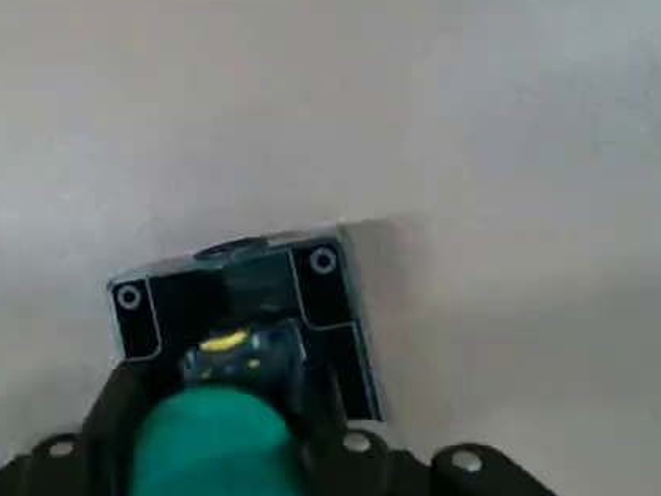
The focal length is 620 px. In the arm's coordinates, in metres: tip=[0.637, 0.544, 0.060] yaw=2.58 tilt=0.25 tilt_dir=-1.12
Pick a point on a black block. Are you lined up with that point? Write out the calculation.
Black block: at (343, 343)
Spot straight below the gripper: (228, 383)
Error right in the picture ≈ 0.027 m
Error up in the picture ≈ 0.008 m
Picture right, in the arm's axes = (cos(yaw), sin(yaw)) = (cos(2.58), sin(2.58)) = (-0.846, 0.533)
Picture up, in the arm's axes = (-sin(yaw), cos(yaw)) = (-0.533, -0.846)
Move = error right × picture right + error up × picture up = 0.027 × (-0.846, 0.533) + 0.008 × (-0.533, -0.846) = (-0.027, 0.008) m
New position = tip + move = (0.637, 0.544) + (-0.027, 0.008) = (0.610, 0.552) m
Length of the move = √((-0.027)² + 0.008²) = 0.028 m
Lined up (within 0.02 m)? 0.028 ≥ 0.02, so no
